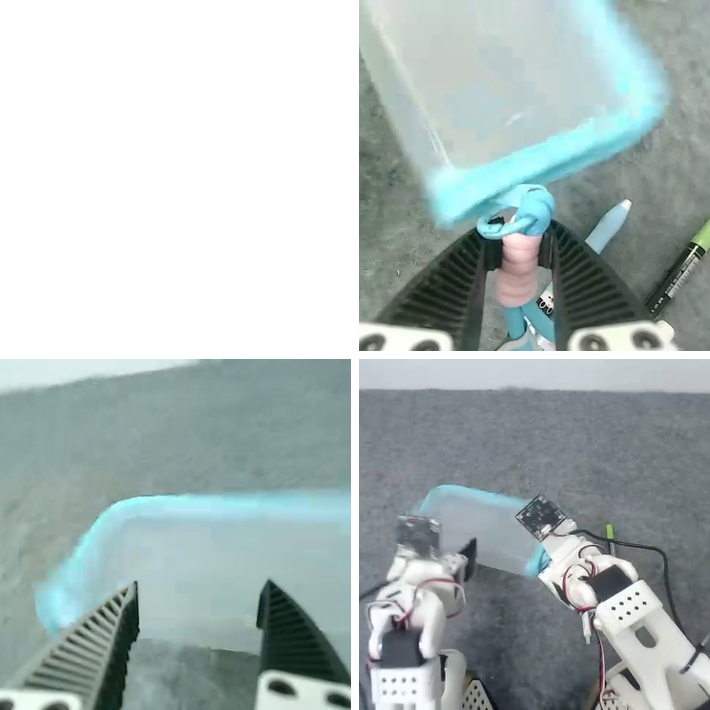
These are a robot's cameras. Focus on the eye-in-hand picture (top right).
How far off is the pale blue pen at 608,225 from the pouch at 499,88 in cm? No need to be exact. Spell it out. Ten centimetres.
Estimate the distance that separates the spot at 629,178 and the black marker at 688,259. Answer in cm. No need to be exact. Spell it out. Six centimetres.
Based on this photo, what's the distance between the spot at 541,275 and the spot at 476,82 in cm? No need to be exact. Spell it out. Twelve centimetres.
So how far away from us is the black marker at 688,259 in this picture in cm? No need to be exact. Spell it out. Nineteen centimetres.
Depth to the pale blue pen at 608,225, please. Answer in cm. No need to be exact. Spell it out. Nineteen centimetres.
Depth ordering question: the spot at 521,127 in front of the spot at 531,333 relative to the camera? Write 1 for yes and 0 for no. 0
